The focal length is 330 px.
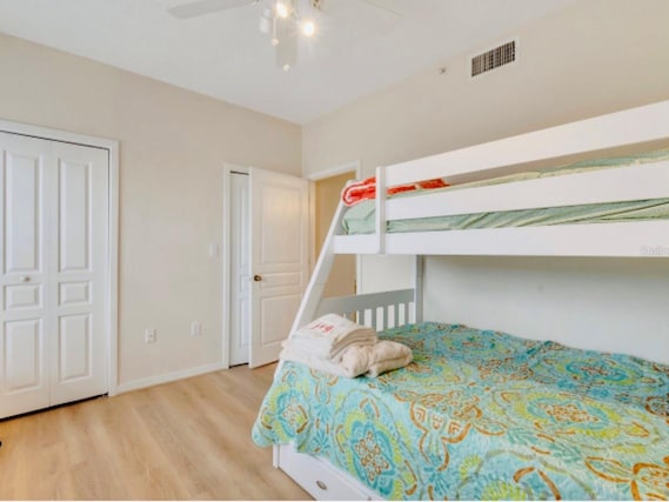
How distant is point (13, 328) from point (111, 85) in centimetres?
194

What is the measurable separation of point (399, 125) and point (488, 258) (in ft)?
4.41

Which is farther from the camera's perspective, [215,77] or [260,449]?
[215,77]

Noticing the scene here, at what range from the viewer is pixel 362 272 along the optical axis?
323 centimetres

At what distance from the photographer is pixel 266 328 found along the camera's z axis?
3363mm

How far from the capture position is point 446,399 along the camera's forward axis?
119cm

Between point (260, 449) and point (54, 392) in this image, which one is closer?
point (260, 449)

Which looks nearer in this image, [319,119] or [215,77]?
[215,77]

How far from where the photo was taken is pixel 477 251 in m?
1.31

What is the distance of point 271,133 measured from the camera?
3.56m

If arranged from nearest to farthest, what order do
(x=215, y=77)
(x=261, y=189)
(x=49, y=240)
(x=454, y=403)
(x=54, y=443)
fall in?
(x=454, y=403) < (x=54, y=443) < (x=49, y=240) < (x=215, y=77) < (x=261, y=189)

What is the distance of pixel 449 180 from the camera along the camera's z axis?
2.59 meters

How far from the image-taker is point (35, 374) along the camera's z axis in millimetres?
2240

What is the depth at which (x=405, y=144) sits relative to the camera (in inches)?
111

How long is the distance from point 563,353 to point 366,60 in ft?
7.75

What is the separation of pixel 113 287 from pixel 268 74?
2.15m

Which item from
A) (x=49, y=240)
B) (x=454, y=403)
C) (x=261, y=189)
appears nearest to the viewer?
(x=454, y=403)

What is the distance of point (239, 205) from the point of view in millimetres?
3317

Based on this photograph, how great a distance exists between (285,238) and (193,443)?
2077mm

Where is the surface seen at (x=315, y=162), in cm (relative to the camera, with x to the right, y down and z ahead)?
(-22, -99, 367)

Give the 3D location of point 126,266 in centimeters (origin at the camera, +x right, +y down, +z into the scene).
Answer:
(-172, 13, 263)

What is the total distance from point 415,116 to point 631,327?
1.99 m

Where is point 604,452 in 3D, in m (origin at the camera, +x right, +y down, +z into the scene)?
(0.70, 0.52, 0.89)
